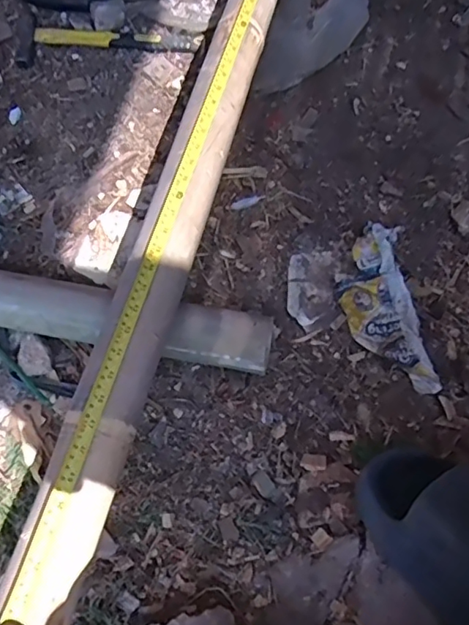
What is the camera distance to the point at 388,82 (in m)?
0.90

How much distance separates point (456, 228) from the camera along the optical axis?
0.78 meters

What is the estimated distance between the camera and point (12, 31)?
3.141 ft

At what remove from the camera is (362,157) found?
83.7 cm

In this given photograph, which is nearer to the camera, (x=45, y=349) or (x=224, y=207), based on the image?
(x=45, y=349)

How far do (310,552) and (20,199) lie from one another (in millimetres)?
626

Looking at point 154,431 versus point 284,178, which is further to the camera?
point 284,178

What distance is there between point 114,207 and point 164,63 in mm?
301

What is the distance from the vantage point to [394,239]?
776 mm

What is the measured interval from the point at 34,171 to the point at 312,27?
1.669ft

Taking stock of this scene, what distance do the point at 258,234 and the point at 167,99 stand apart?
0.945 ft

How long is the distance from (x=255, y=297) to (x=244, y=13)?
40.6cm

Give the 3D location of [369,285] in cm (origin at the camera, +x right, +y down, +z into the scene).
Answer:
(17.5, -3.5, 71.9)

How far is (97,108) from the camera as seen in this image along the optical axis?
0.89 meters

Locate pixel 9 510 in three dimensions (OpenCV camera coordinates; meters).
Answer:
(-0.256, 0.226, 0.614)

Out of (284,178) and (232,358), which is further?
(284,178)

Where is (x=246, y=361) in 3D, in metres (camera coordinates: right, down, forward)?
(0.014, 0.057, 0.642)

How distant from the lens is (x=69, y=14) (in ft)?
3.18

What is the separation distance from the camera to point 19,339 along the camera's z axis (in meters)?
0.71

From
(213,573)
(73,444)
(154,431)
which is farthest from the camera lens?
(154,431)

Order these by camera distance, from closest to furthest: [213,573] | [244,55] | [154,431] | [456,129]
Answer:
[213,573] → [154,431] → [244,55] → [456,129]

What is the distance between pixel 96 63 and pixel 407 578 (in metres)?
0.89

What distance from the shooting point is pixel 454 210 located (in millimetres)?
787
